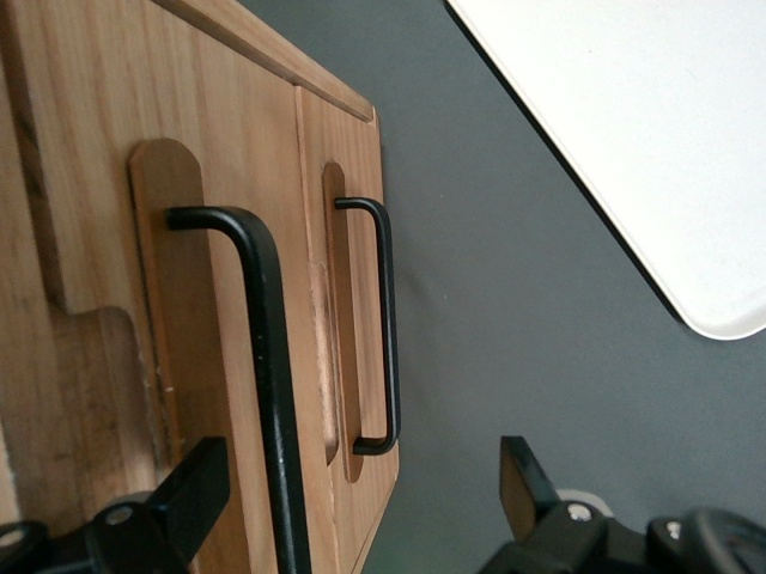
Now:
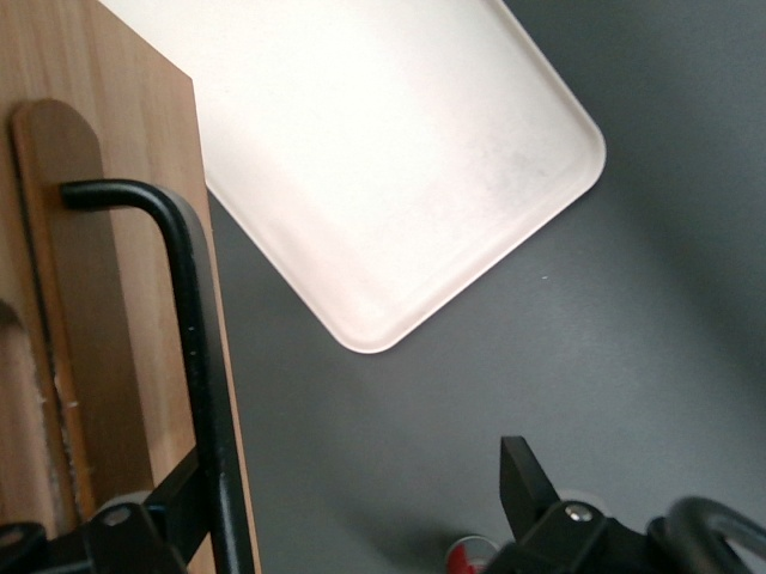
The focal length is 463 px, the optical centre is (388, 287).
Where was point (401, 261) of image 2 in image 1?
out of view
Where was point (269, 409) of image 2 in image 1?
[588, 387]
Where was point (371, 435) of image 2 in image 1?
[699, 426]
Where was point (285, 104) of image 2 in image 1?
[657, 65]
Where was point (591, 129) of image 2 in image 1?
out of view
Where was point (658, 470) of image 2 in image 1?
out of view
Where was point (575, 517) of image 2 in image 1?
on the gripper
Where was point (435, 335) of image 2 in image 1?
out of view
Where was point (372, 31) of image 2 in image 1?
out of view
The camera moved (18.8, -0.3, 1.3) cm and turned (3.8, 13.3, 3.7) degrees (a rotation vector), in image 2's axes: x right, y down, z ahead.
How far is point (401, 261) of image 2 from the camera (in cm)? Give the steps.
Same point in image 1: out of view, so can't triangulate
Depth by eye: about 38.6 cm
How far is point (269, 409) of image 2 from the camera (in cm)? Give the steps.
Same point in image 1: (588, 387)
Lens distortion: small
With the camera's turn undone = (588, 387) rotated by (-3.8, -13.3, -3.7) degrees = (479, 402)
Disparity in x = 479 - 269 = 210 px
Pixels from centre = 479 - 388 = 91 px
Depth = (focal length * move right - pixels from centre * move ahead) / disparity = (463 * 18.8 - 91 * 1.3) / 210 = (8704.4 - 118.3) / 210 = 8586.1 / 210 = 40.9 cm
